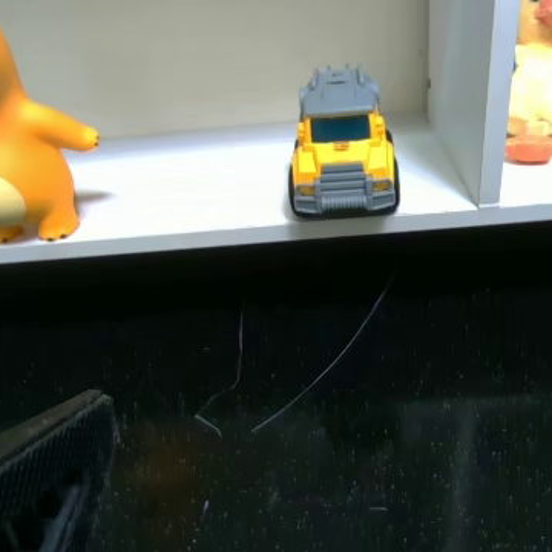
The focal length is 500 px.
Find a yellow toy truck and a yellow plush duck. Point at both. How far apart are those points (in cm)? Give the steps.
Yellow toy truck: at (344, 183), depth ≈ 28.1 cm
Yellow plush duck: at (549, 86), depth ≈ 34.2 cm
Difference in the image plane ≈ 16.5 cm
Depth difference = 34.2 - 28.1 = 6.1 cm
Distance = √(difference in the image plane² + depth difference²) = √(16.5² + 6.1²) = 17.6 cm
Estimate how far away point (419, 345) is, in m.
0.346
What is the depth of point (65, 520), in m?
0.087
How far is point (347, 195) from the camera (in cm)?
28.3
